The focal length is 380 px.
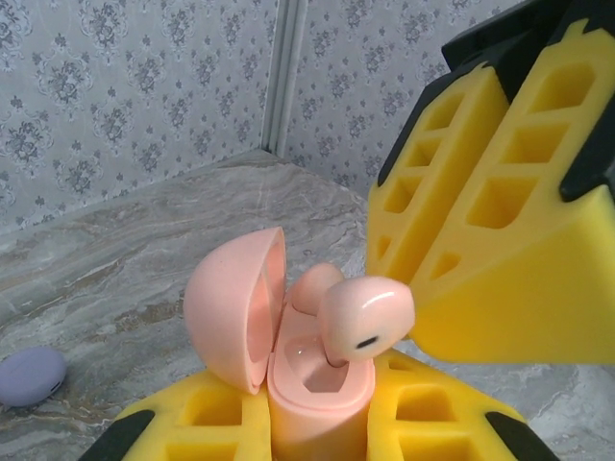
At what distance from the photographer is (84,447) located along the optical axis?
282mm

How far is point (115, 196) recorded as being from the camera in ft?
1.935

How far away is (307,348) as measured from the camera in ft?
0.243

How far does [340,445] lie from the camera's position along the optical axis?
0.215 feet

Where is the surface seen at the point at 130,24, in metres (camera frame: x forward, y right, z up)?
(0.499, -0.243, 0.276)

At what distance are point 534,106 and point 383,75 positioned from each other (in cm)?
68.8

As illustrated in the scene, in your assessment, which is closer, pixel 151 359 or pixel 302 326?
pixel 302 326

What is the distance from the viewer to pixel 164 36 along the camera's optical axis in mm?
549

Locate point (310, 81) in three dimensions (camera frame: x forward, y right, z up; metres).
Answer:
(0.781, -0.003, 0.311)

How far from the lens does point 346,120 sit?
771mm

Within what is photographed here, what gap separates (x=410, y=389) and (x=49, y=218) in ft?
1.915

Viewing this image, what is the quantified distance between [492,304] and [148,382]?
0.346 metres

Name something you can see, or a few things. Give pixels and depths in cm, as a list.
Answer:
- metal corner post (288,77): 79.1 cm
- pink charging case (312,388): 6.9 cm
- raised earbud (365,320): 6.0 cm

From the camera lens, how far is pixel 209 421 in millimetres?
69

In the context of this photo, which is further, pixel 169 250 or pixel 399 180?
pixel 169 250

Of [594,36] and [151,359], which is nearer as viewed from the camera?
[594,36]

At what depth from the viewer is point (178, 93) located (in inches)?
24.05
